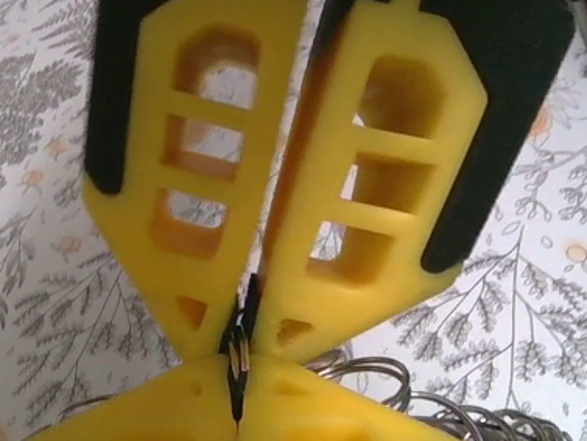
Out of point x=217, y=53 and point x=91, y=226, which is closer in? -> point x=217, y=53
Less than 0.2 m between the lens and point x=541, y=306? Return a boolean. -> false
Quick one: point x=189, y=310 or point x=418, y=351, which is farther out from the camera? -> point x=418, y=351
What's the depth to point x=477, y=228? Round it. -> 0.09 m
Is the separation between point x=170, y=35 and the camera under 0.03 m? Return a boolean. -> false
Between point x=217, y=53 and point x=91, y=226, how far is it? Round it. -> 0.30 m
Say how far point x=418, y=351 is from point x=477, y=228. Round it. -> 0.21 m
